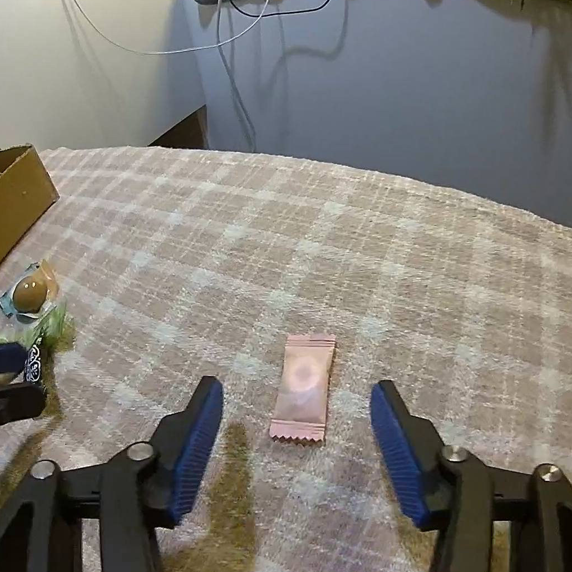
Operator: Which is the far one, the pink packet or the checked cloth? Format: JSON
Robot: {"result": "checked cloth"}
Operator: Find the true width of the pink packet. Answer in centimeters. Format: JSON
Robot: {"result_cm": 2.0}
